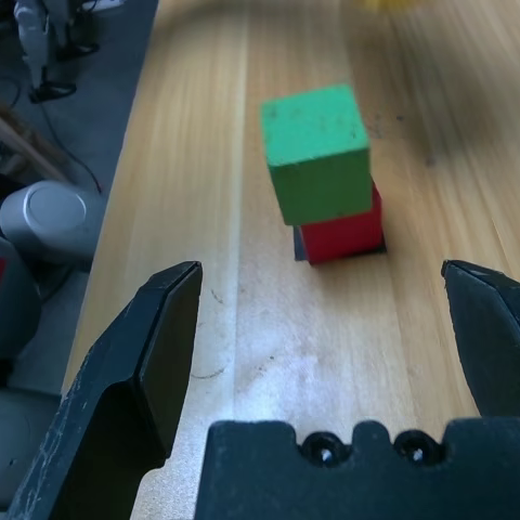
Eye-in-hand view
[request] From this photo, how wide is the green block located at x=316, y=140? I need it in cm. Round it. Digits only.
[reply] 4
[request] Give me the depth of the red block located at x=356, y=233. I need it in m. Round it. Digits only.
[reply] 0.21
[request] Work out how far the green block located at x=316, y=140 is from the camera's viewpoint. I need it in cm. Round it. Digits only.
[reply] 17
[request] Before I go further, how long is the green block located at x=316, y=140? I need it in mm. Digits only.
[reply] 56
